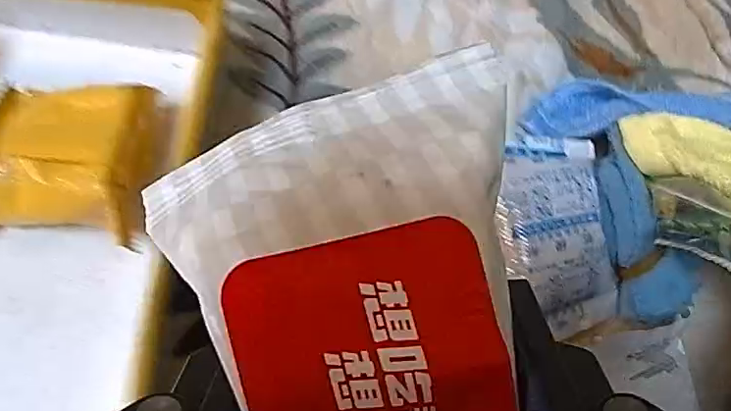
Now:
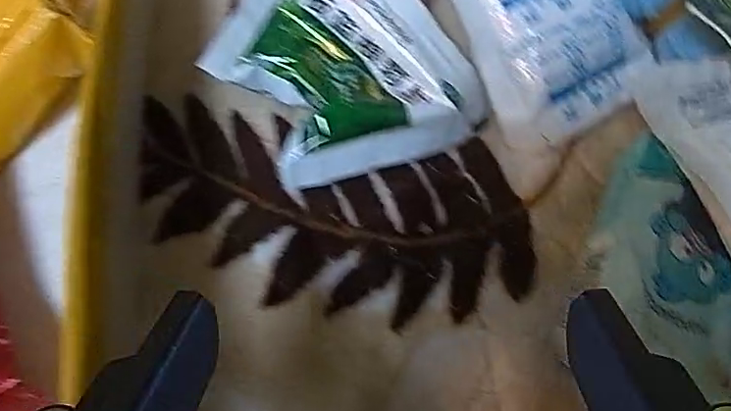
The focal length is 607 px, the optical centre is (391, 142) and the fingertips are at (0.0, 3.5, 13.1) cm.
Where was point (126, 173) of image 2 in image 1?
[169, 318]
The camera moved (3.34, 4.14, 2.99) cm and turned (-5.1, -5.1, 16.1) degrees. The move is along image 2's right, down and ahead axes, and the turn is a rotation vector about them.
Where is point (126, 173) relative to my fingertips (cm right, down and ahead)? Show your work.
Match in image 1: (169, 318)
Lens distortion: large, but it has little effect on this depth
Without the rotation = (169, 318) rotated by (5.1, 5.1, -16.1) degrees = (279, 302)
Disparity in x = 279 - 126 = 153 px
Pixels from centre = 279 - 391 = -112 px
Depth = (focal length · move right - pixels from centre · move ahead) / disparity = (607 · 3.34 - (-112) · 2.99) / 153 = (2027.38 - (-334.88)) / 153 = 2362.26 / 153 = 15.4 cm
Right of the camera ≈ -7.2 cm
Down from the camera ≈ 0.8 cm
From the fingertips = (right, down, depth) - fingertips = (-7.2, 0.8, 15.4) - (0.0, 3.5, 13.1) = (-7.2, -2.7, 2.3) cm
Between the fingers? no
